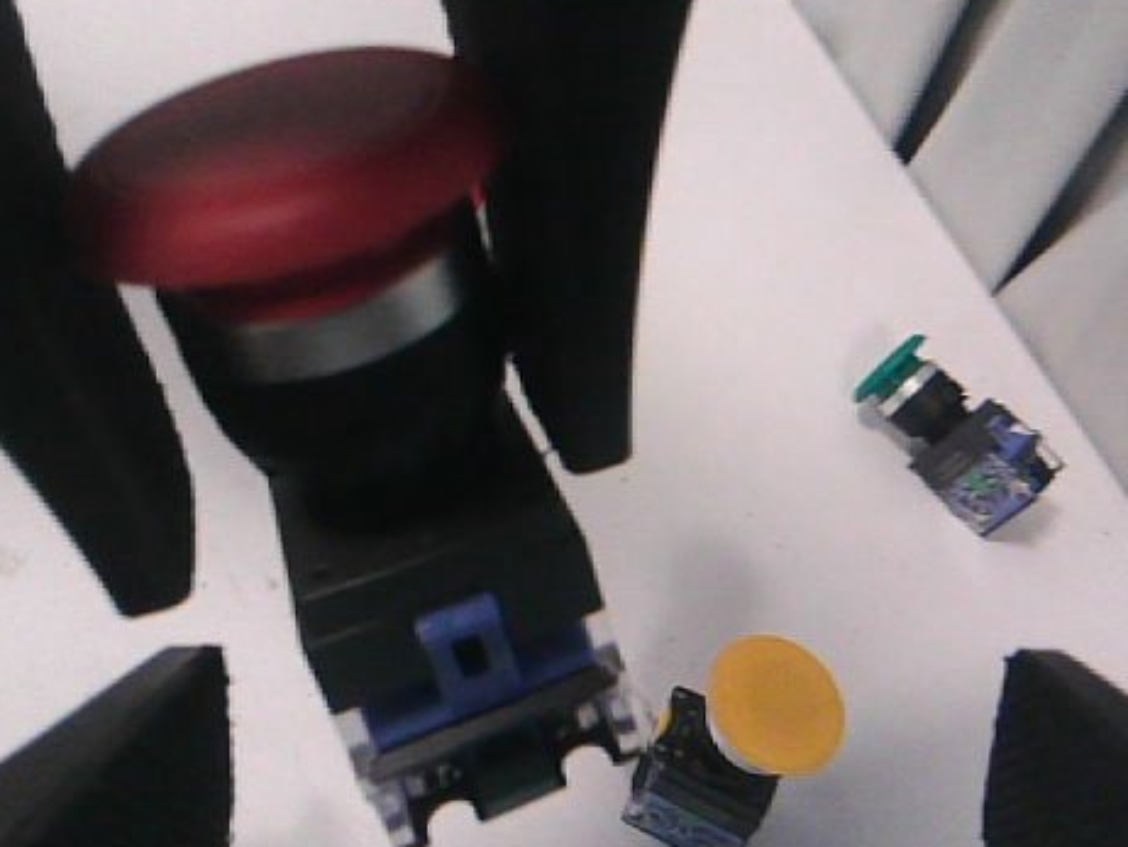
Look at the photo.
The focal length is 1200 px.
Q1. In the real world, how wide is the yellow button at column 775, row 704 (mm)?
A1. About 38 mm.

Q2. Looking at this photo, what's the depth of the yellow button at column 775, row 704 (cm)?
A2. About 32.3 cm.

